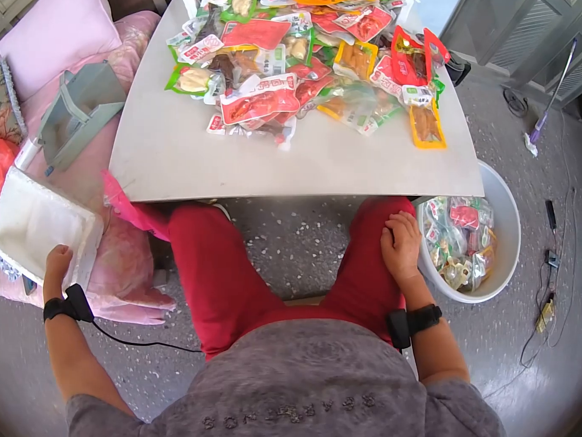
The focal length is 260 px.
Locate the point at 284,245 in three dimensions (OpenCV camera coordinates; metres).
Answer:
(-0.021, 0.092, 0.880)

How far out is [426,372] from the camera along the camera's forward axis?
12.49 inches

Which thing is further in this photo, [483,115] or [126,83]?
[483,115]

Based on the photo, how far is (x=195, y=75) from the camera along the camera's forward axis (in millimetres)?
408

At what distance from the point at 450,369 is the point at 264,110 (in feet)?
1.74

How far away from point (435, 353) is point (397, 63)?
21.39 inches

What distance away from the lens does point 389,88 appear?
1.464 ft

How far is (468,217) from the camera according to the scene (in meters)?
0.77

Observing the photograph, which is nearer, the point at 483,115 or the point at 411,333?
the point at 411,333

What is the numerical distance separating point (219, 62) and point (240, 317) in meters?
0.46

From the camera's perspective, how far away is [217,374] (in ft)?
0.78

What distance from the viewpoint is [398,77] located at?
1.439 feet

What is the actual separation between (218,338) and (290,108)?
1.382ft

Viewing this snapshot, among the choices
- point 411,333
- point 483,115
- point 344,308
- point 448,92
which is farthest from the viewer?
point 483,115

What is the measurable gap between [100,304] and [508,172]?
1.66 metres

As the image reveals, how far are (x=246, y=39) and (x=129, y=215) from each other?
15.91 inches

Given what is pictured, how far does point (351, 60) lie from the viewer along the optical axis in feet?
1.39

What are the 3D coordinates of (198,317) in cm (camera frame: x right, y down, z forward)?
(-16.7, 18.0, 42.6)

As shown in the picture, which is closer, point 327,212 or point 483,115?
point 327,212

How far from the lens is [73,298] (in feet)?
1.03

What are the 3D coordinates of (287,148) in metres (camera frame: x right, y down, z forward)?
(-0.005, -0.120, 0.435)

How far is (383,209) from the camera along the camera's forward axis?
1.530ft

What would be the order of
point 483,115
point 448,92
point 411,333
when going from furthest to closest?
point 483,115 → point 448,92 → point 411,333
